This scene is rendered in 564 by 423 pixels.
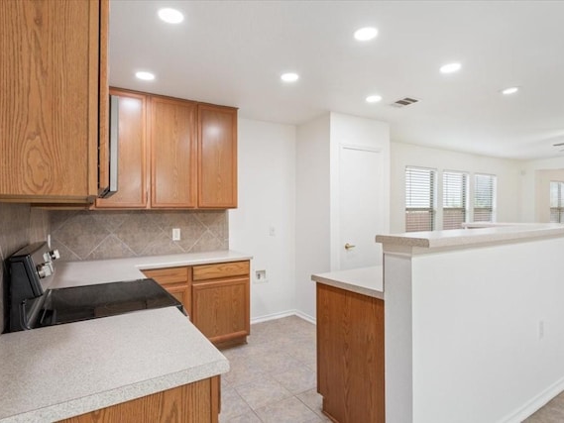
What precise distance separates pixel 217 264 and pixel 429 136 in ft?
12.3

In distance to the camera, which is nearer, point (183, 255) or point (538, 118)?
point (183, 255)

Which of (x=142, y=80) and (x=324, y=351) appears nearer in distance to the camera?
(x=324, y=351)

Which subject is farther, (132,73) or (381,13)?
(132,73)

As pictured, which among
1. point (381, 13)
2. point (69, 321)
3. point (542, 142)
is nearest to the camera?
point (69, 321)

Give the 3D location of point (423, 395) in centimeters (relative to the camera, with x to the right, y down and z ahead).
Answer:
(68, 88, 158)

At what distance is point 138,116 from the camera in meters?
3.02

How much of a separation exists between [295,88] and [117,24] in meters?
1.53

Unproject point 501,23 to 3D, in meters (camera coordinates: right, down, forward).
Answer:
(1.31, -1.12, 1.97)

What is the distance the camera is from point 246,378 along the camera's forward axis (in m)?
2.62

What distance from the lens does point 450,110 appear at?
3.69m

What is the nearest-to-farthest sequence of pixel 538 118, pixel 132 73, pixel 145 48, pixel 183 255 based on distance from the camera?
pixel 145 48, pixel 132 73, pixel 183 255, pixel 538 118

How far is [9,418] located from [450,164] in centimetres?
664

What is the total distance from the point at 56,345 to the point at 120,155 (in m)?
2.19

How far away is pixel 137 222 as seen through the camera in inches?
129

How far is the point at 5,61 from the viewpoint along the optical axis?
721 millimetres

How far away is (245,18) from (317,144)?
2.13 m

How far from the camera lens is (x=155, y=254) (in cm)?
334

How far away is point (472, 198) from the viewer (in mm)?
6416

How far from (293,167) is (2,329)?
3471 millimetres

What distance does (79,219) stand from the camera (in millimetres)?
3028

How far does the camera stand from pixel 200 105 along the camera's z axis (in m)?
3.32

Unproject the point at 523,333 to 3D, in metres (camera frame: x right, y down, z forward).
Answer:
(1.61, 0.81, 2.19)
